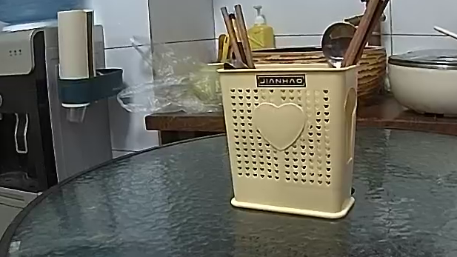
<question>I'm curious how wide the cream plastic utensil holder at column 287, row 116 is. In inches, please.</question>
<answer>5.4 in</answer>
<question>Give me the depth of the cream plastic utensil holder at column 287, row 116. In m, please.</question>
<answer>0.460 m</answer>
